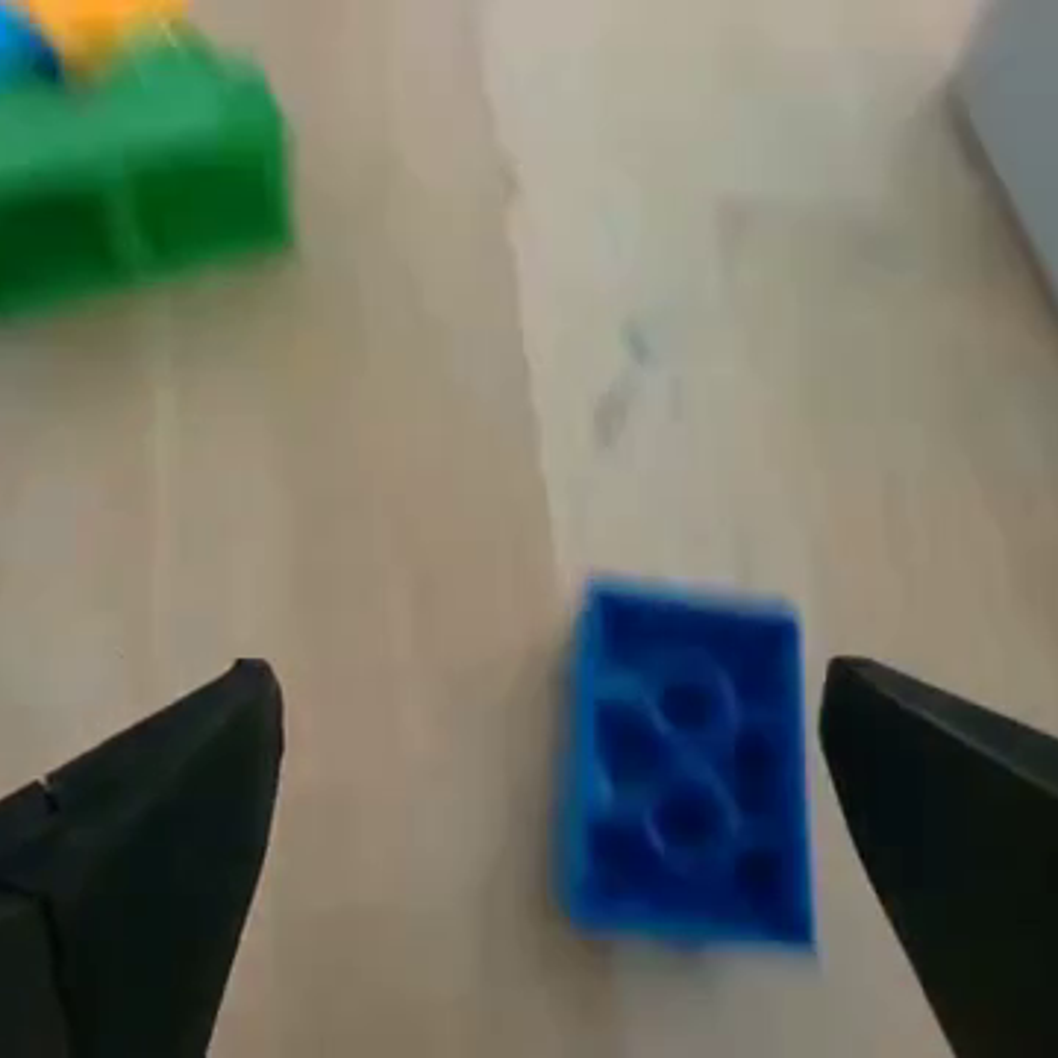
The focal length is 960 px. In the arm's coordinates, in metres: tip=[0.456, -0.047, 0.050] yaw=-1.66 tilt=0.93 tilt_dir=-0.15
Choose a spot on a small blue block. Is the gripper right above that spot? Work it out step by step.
Small blue block: pixel (689, 765)
Going straight down, the gripper lands at: (500, 805)
Error right in the picture ≈ 0.022 m
Error up in the picture ≈ 0.000 m
Picture right, in the arm's axes = (cos(yaw), sin(yaw)) = (cos(-1.66), sin(-1.66)) = (-0.089, -0.996)
Picture up, in the arm's axes = (-sin(yaw), cos(yaw)) = (0.996, -0.089)
Move = error right × picture right + error up × picture up = 0.022 × (-0.089, -0.996) + 0.000 × (0.996, -0.089) = (-0.002, -0.022) m
Target = tip + move = (0.456, -0.047) + (-0.002, -0.022) = (0.454, -0.069) m
Distance to move = √((-0.002)² + (-0.022)²) = 0.022 m
Lined up (within 0.02 m)? 0.022 ≥ 0.02, so no
